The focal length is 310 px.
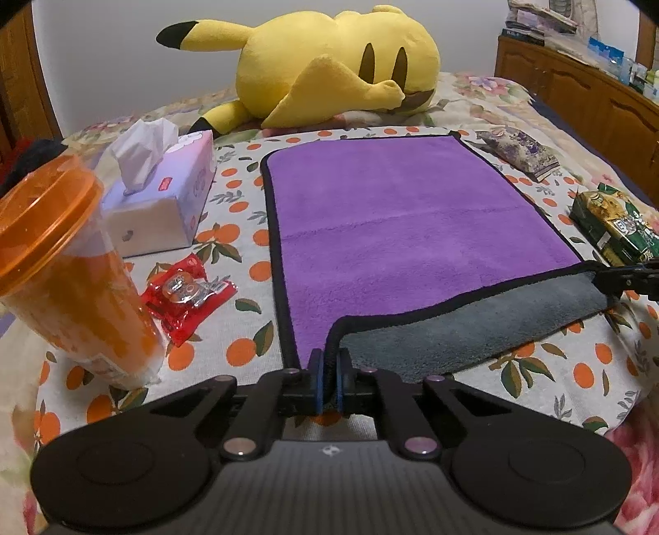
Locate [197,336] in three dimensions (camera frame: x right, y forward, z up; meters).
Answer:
(-0.094, 0.198, -0.035)

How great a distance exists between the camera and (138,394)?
0.167 meters

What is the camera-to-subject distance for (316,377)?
107 millimetres

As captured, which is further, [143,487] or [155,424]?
[155,424]

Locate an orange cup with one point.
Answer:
[62, 272]

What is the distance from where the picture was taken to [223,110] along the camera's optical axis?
0.485m

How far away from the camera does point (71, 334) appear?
111 mm

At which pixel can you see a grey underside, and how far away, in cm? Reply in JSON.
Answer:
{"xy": [466, 329], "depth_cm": 18.3}

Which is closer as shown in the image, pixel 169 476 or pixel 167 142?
pixel 169 476

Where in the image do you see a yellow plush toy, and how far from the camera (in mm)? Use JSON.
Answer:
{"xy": [330, 66], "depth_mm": 359}

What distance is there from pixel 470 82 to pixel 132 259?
3.383ft

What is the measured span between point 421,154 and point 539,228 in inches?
7.23

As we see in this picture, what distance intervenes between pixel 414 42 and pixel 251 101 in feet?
1.057

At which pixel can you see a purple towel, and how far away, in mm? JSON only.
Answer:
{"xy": [404, 222], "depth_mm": 270}

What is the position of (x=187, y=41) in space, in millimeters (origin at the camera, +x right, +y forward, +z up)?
(-246, 350, 417)

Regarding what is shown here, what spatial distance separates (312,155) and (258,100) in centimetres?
21.7

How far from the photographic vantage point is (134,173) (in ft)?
0.687

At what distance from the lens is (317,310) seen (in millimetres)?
205

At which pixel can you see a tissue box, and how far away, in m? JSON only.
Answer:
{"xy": [161, 198], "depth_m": 0.219}

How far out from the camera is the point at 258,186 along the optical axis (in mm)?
325

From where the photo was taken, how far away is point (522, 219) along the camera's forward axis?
11.09 inches

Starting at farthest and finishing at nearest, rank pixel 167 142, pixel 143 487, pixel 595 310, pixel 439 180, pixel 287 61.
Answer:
pixel 287 61
pixel 439 180
pixel 167 142
pixel 595 310
pixel 143 487

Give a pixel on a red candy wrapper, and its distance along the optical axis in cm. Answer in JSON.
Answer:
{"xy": [185, 292], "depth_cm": 21.0}
